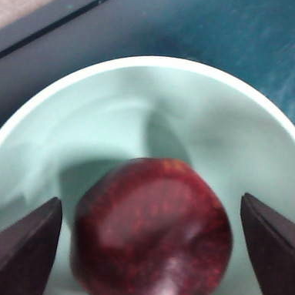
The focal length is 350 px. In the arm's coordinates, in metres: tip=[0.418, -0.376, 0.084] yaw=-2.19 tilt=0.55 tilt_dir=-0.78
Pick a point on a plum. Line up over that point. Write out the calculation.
Plum: at (154, 240)
Where the gripper would land: (155, 205)
Gap right in the picture ≈ -0.002 m
Gap up in the picture ≈ -0.010 m
Picture right, in the arm's axes = (cos(yaw), sin(yaw)) = (cos(-2.19), sin(-2.19)) = (-0.580, -0.814)
Picture up, in the arm's axes = (-sin(yaw), cos(yaw)) = (0.814, -0.580)
Move = gap right × picture right + gap up × picture up = -0.002 × (-0.580, -0.814) + (-0.010) × (0.814, -0.580) = (-0.007, 0.007) m
Target = tip + move = (0.418, -0.376) + (-0.007, 0.007) = (0.411, -0.369) m
Length of the move = √((-0.007)² + 0.007²) = 0.010 m
Lined up to begin with (within 0.02 m)? 0.010 < 0.02, so yes
